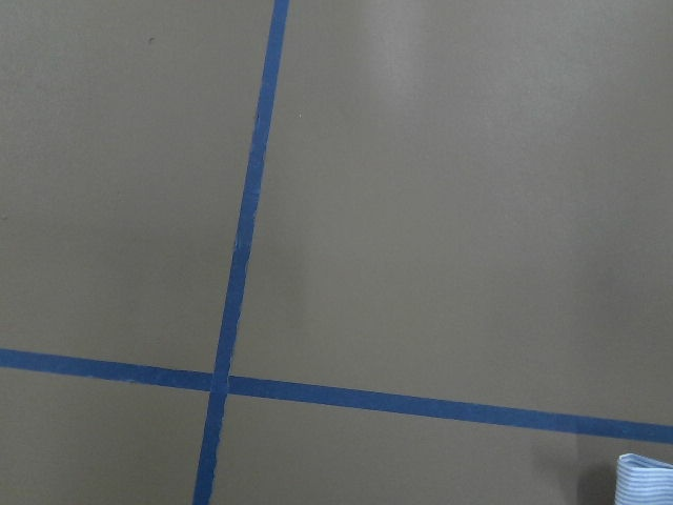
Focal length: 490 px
The point at (x=635, y=76) is at a depth of 33 cm.
The range from the camera to the point at (x=142, y=345) is 28 cm.
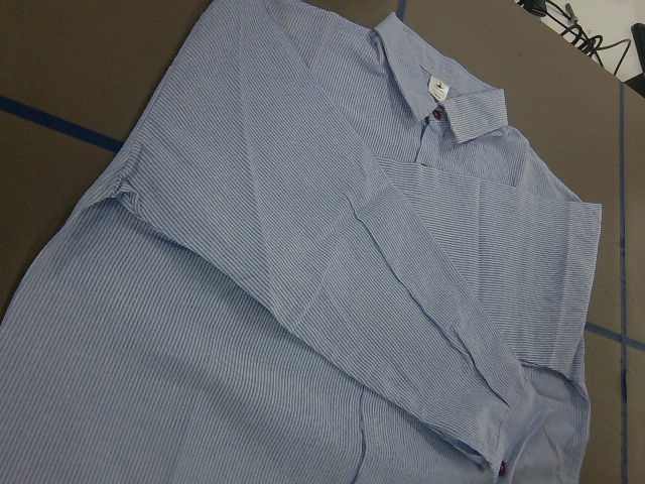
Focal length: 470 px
The point at (x=221, y=357) is at a depth of 34 cm.
The range from the camera to the point at (x=127, y=87) is 36 cm.
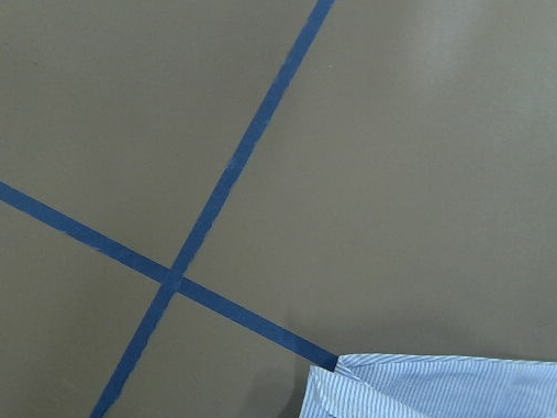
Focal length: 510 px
The point at (x=382, y=187) is at a depth of 33 cm.
The range from the camera to the point at (x=62, y=224) is 31 cm.
